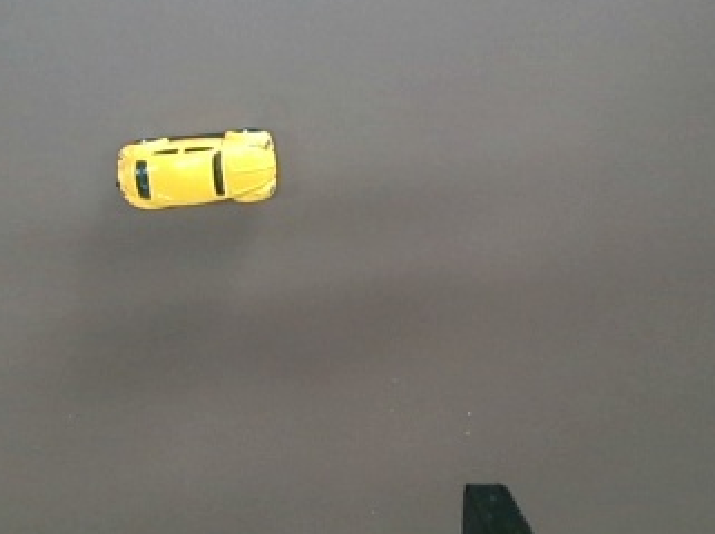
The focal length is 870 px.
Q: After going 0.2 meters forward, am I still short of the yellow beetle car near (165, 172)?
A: yes
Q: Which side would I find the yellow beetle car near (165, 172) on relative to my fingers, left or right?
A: left
